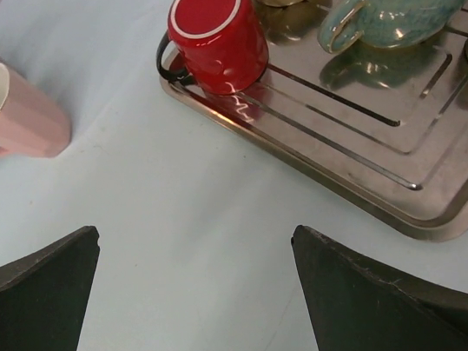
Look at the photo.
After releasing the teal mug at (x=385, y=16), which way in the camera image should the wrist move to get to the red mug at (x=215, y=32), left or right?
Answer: Left.
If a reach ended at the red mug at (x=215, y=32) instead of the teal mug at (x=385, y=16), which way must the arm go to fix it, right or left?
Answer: Right.
